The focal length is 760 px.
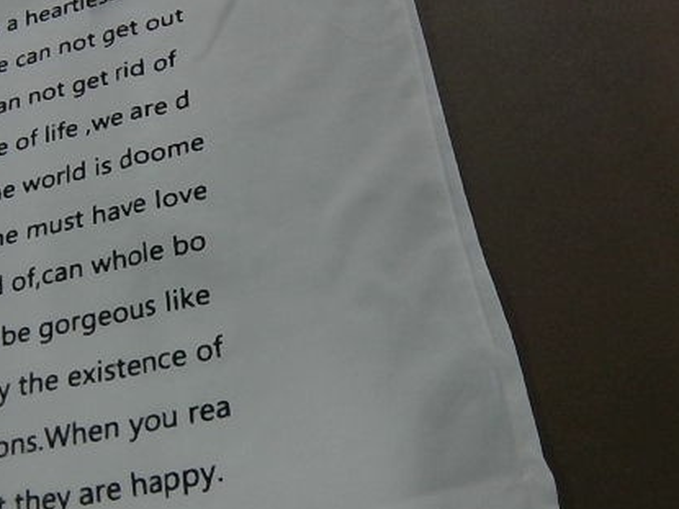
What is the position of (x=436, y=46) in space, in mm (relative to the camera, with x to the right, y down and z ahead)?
(40, -87, 315)

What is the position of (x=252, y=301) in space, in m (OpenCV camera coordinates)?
(-0.034, 0.019, 0.299)

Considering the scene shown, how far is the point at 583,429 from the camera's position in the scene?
268 millimetres

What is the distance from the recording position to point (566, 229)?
287 millimetres

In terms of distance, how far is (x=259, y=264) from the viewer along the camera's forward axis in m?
0.303

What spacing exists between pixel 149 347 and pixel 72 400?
3.8 cm

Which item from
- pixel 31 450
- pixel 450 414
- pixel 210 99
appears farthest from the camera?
pixel 210 99

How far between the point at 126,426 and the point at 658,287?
20.3 centimetres

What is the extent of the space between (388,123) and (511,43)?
0.060 metres

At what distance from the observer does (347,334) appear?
289 millimetres

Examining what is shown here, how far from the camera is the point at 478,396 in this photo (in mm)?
275

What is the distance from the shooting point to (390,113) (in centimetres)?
30.9

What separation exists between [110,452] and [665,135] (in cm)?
24.3

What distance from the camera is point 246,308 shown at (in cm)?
29.9

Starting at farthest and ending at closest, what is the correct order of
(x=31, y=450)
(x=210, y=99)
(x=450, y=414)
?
(x=210, y=99) → (x=31, y=450) → (x=450, y=414)

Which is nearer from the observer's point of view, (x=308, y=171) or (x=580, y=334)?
(x=580, y=334)

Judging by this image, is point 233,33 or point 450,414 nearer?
point 450,414

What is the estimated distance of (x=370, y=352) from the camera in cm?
28.5

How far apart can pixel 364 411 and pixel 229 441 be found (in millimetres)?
52

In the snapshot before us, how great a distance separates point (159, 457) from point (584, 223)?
0.597 ft

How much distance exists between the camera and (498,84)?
30.6 centimetres

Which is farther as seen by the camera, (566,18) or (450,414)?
(566,18)

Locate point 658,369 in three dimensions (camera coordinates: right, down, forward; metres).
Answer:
(0.108, 0.039, 0.269)
